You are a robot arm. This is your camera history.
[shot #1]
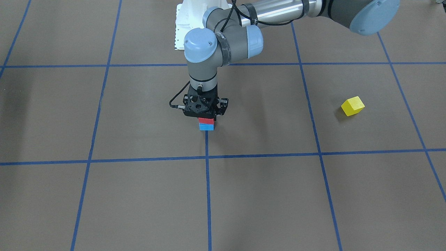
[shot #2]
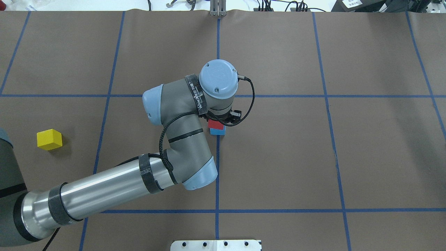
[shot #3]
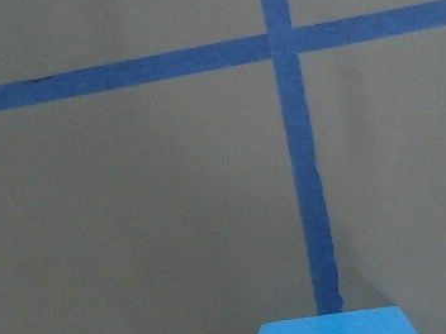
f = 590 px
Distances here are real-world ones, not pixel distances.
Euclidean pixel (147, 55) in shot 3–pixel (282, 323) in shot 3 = 11.1 cm
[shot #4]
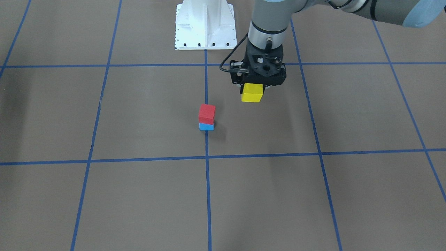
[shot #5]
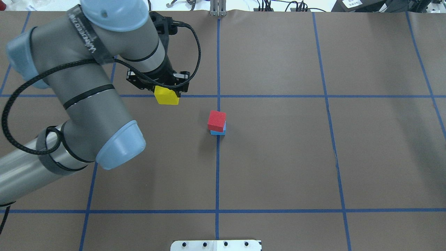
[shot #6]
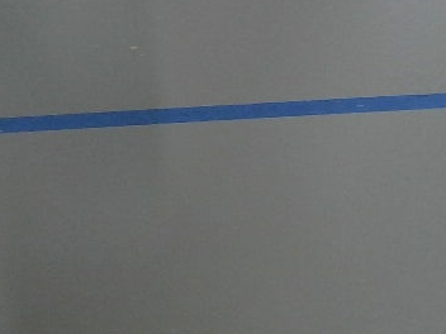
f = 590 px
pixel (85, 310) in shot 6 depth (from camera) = 39.6 cm
